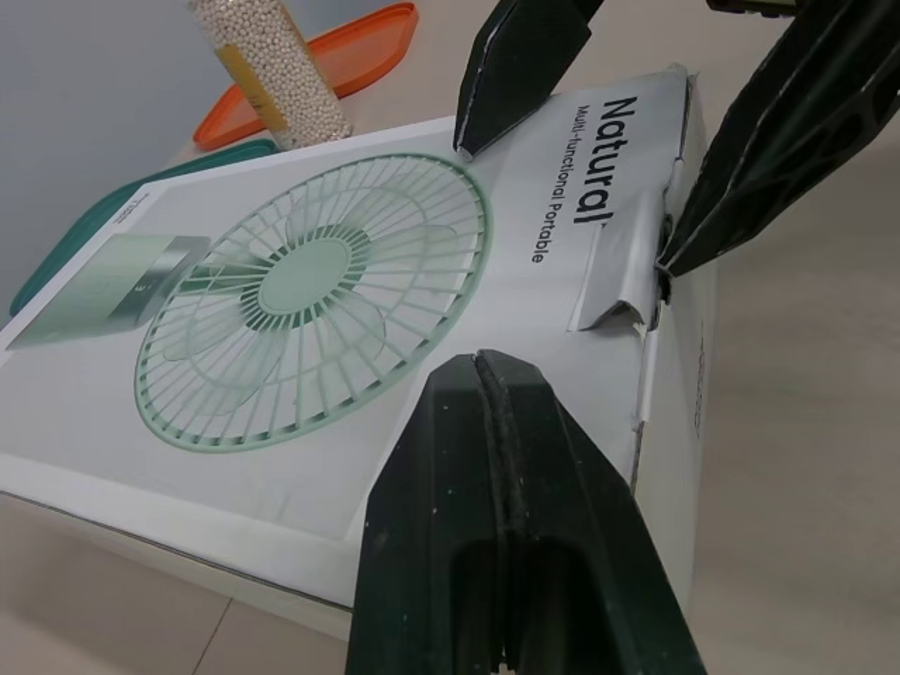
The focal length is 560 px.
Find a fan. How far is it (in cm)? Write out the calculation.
Location: (329, 291)
Opposite edges: (149, 428), (474, 184)
Span in the image = sqrt((474 - 149)**2 + (428 - 184)**2) = 406 px
Real span ~ 10.8 cm
Distance = focal length * real span / span in the image = 560 * 10.8 / 406 = 14.9 cm
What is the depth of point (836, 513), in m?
0.15
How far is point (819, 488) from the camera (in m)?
0.15
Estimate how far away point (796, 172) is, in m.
0.10
